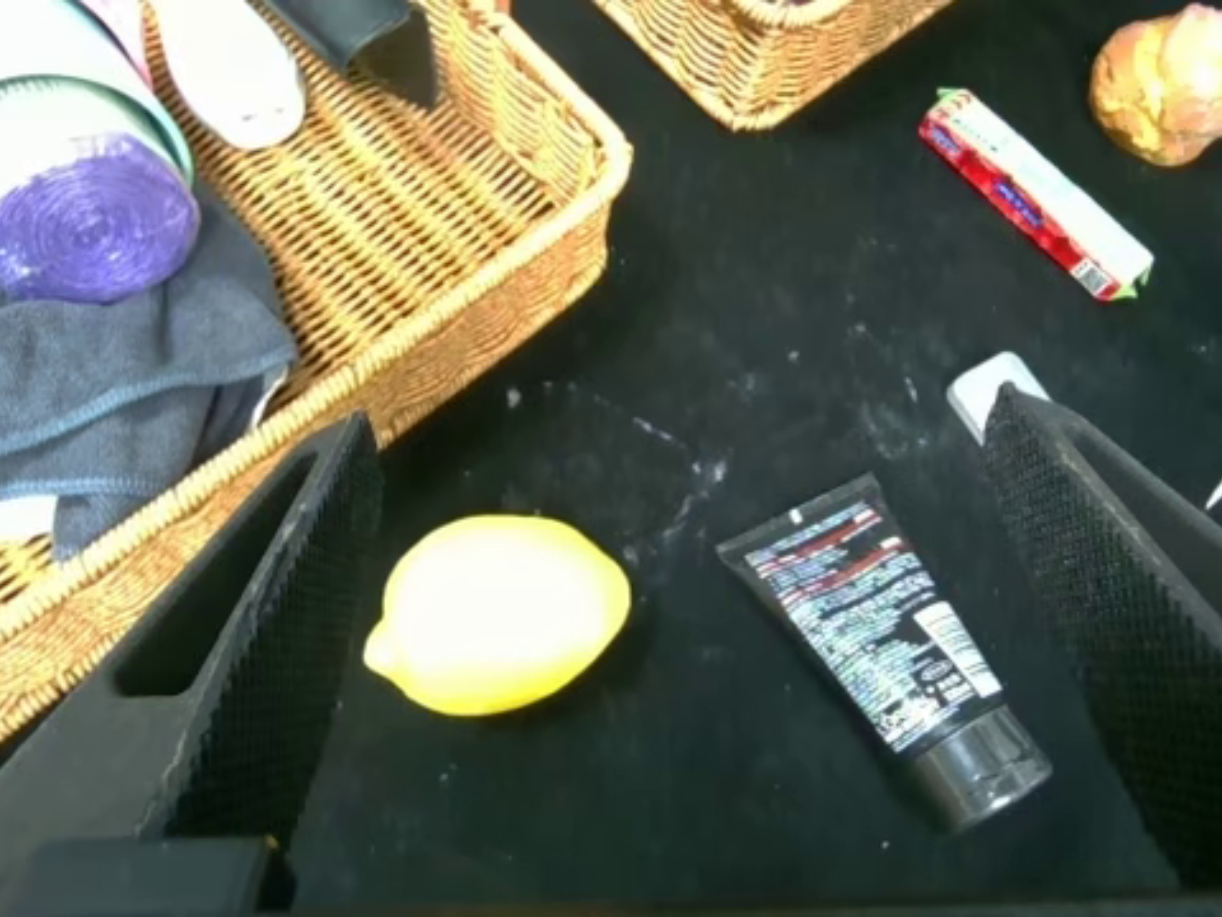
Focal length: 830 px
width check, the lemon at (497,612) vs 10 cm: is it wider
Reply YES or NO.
NO.
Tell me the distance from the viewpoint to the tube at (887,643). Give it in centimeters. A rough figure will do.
30 cm.
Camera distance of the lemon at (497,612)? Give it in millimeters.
259 mm.
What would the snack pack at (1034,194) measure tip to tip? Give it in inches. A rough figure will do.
5 in.
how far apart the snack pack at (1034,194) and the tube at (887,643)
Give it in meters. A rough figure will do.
0.24 m.
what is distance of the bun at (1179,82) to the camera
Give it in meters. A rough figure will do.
0.40 m.
